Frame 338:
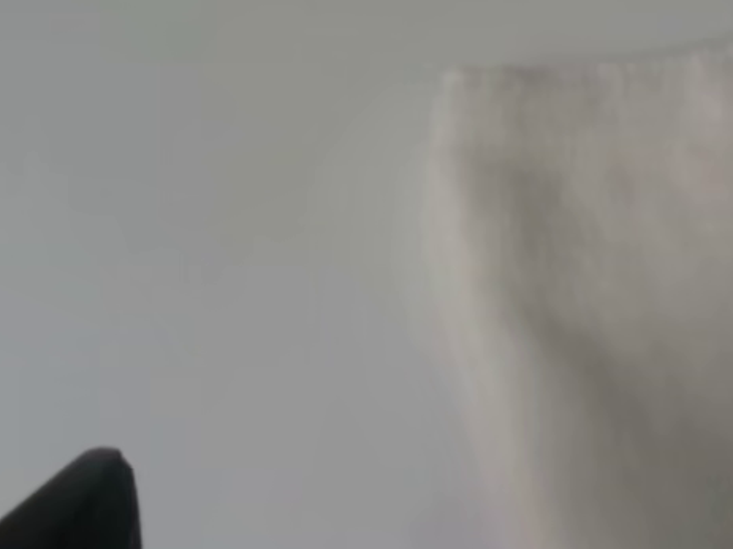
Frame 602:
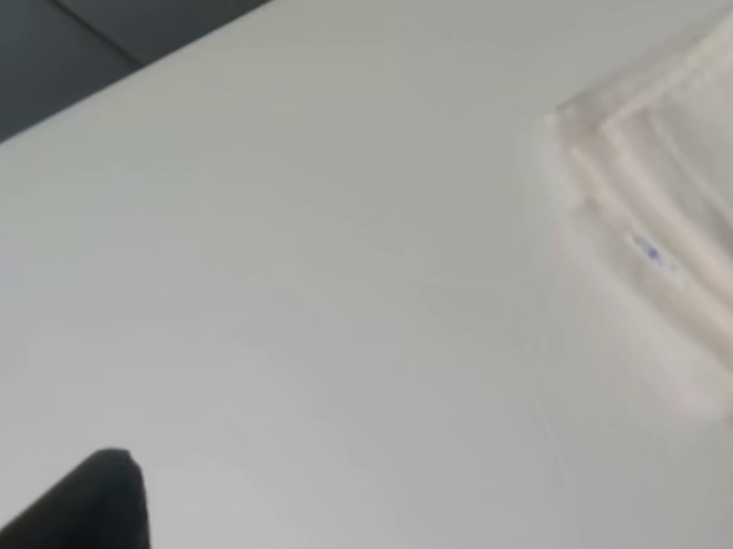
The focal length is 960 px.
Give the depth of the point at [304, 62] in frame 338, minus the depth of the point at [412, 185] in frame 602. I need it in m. -0.204 metres
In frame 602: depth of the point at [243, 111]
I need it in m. 0.478 metres
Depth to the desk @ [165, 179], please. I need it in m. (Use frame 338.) 0.244 metres
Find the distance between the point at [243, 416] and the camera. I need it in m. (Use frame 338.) 0.218 metres
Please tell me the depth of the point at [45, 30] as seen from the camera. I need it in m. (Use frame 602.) 0.551 metres
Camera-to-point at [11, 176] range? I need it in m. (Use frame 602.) 0.500 metres
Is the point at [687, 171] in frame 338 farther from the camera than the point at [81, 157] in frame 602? No
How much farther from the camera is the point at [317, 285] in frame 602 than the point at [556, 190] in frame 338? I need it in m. 0.234 metres
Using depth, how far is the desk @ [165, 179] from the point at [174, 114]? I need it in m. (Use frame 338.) 0.019 metres
